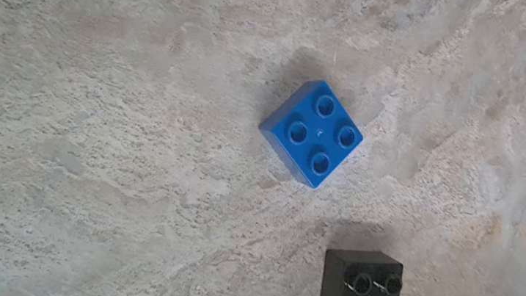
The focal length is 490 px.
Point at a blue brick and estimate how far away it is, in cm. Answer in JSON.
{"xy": [309, 131], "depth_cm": 20.2}
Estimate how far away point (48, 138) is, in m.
0.18
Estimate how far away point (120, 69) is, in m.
0.19
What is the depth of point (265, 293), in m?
0.22
